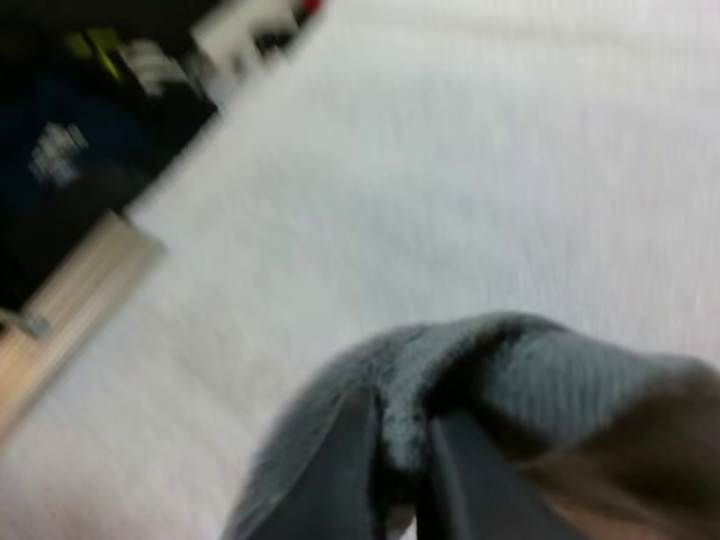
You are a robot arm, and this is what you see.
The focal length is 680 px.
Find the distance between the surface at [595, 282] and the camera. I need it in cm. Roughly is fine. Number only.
42
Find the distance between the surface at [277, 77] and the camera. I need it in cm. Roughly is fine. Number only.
66
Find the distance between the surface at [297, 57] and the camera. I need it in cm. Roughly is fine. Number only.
66
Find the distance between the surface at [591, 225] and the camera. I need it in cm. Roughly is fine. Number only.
44
